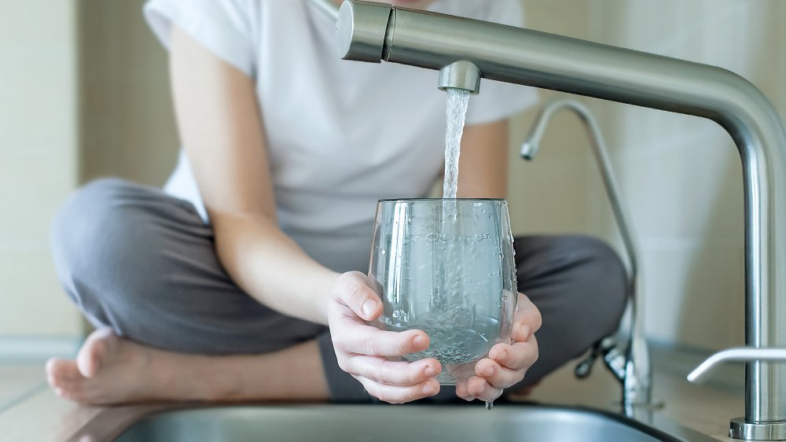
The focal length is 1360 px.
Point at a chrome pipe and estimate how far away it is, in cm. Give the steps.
Position in the image: (636, 344)
Opposite edges: (567, 99), (650, 403)
Size in the image = sqrt((650 - 567)^2 + (403 - 99)^2) = 315 px
Physical size ≈ 28.8 cm
Distance from the camera = focal length * physical size / size in the image = 1360 * 28.8 / 315 = 124.3 cm
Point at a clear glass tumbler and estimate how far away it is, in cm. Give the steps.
Position in the image: (446, 276)
Opposite edges: (425, 199), (472, 373)
Size in the image = sqrt((472 - 425)^2 + (373 - 199)^2) = 180 px
Physical size ≈ 11.5 cm
Distance from the camera = focal length * physical size / size in the image = 1360 * 11.5 / 180 = 86.9 cm
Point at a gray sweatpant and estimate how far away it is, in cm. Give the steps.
Position in the image: (209, 313)
Opposite edges: (56, 266), (618, 313)
Size in the image = sqrt((618 - 56)^2 + (313 - 266)^2) = 564 px
Physical size ≈ 52.4 cm
Distance from the camera = focal length * physical size / size in the image = 1360 * 52.4 / 564 = 126.4 cm
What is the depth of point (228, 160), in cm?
127.3
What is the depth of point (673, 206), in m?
1.63
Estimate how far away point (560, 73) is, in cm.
88.4
